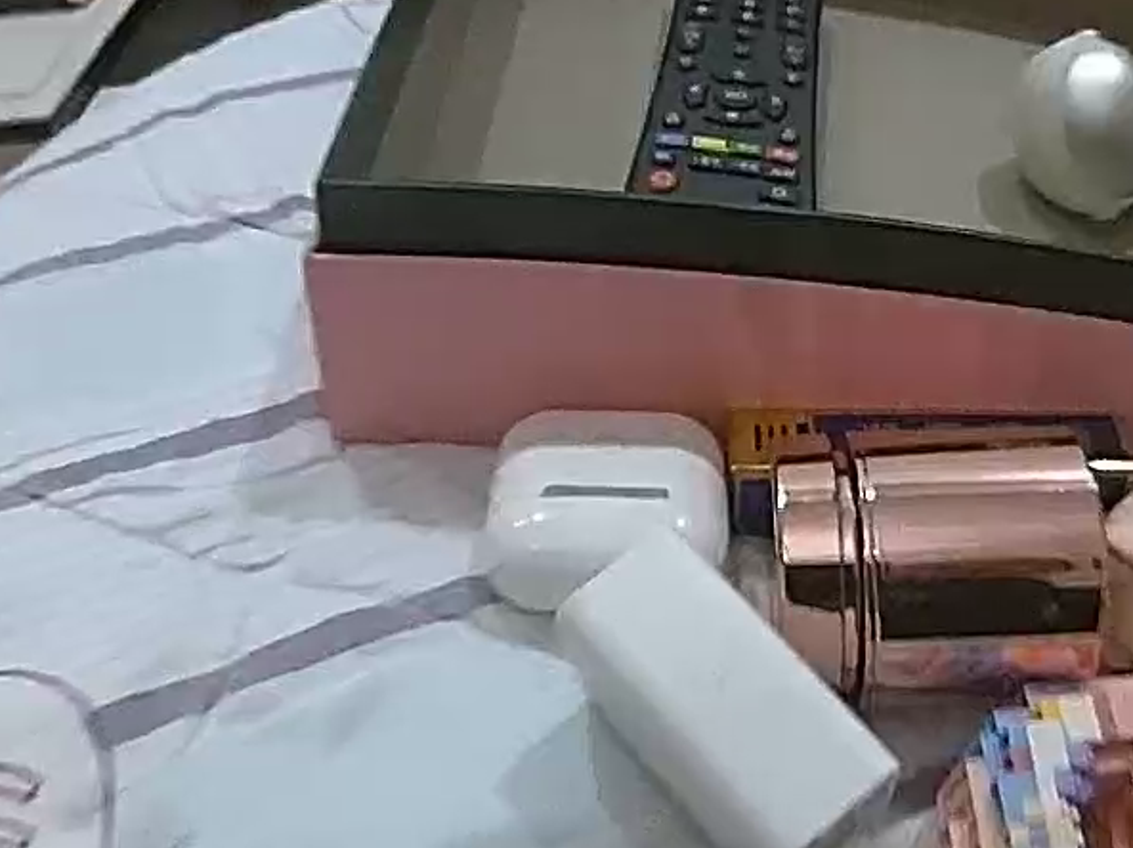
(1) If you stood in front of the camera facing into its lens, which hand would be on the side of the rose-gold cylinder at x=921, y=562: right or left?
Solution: Left.
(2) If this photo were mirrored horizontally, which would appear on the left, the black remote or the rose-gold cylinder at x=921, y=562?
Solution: The rose-gold cylinder.
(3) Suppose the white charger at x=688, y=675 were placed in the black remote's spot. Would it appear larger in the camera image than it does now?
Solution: No.
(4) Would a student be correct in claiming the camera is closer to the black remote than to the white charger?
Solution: No.
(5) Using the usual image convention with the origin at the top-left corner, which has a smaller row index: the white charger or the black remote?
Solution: The black remote.
